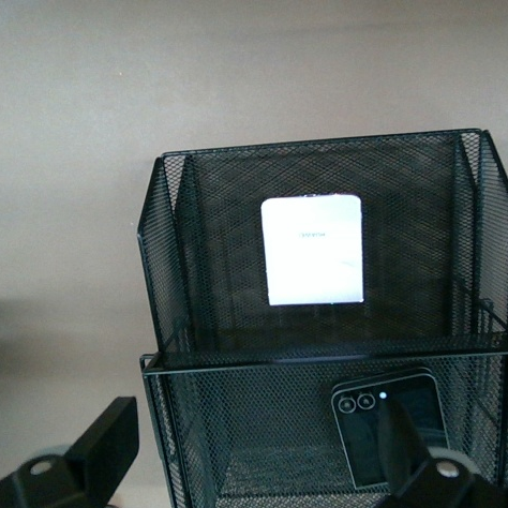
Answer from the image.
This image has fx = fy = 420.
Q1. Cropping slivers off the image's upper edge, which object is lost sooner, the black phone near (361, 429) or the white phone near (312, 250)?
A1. The white phone.

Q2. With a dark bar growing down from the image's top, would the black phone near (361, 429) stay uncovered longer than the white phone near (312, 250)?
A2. Yes.

